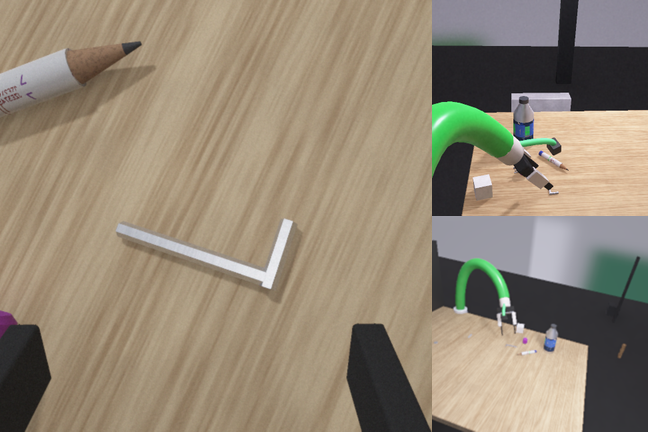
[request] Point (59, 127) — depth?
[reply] 193 mm.
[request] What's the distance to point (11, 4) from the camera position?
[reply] 214 mm.
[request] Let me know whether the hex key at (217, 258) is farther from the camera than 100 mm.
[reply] Yes.
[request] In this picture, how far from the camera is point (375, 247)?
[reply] 152 mm.
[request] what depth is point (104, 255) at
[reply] 175 mm.
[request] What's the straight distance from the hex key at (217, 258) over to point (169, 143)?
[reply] 51 mm.
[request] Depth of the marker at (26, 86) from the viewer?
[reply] 184 mm.
